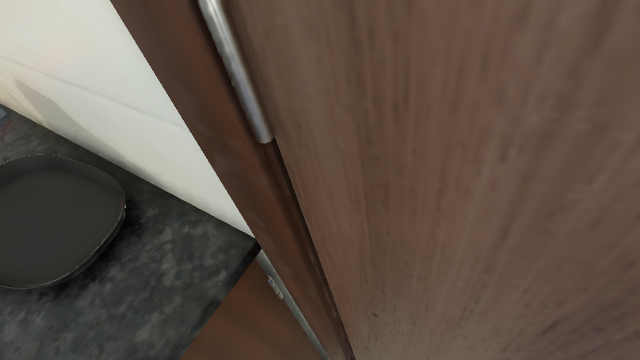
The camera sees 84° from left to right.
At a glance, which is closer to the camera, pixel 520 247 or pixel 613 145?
pixel 613 145

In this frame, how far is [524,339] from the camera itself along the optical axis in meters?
0.226

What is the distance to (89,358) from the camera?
31.0cm

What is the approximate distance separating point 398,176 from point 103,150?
16.17 inches

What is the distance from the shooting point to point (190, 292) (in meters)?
0.333

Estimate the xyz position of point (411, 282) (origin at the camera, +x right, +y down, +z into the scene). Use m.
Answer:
(0.066, 0.074, 0.256)

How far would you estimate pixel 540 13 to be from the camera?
89 millimetres

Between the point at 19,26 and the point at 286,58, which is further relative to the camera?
the point at 19,26

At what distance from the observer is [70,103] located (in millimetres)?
360

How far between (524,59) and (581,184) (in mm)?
51

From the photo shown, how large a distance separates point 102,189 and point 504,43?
46.6 centimetres

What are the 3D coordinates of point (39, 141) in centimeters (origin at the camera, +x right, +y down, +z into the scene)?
(-41.4, -5.7, 52.4)

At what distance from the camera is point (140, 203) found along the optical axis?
414 millimetres

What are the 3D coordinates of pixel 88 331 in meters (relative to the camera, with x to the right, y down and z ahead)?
(-0.212, 0.139, 0.325)

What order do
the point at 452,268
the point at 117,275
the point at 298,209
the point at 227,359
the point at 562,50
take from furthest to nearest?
the point at 227,359, the point at 117,275, the point at 298,209, the point at 452,268, the point at 562,50

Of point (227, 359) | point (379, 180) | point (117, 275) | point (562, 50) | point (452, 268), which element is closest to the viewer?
point (562, 50)

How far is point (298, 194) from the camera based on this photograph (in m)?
0.249

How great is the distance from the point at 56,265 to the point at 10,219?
118 millimetres

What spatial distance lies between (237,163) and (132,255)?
0.220 meters

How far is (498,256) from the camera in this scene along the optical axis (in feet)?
0.574

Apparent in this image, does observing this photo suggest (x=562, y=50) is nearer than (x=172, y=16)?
Yes

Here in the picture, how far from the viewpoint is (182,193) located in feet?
1.265

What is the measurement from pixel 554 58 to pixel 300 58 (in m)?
0.090
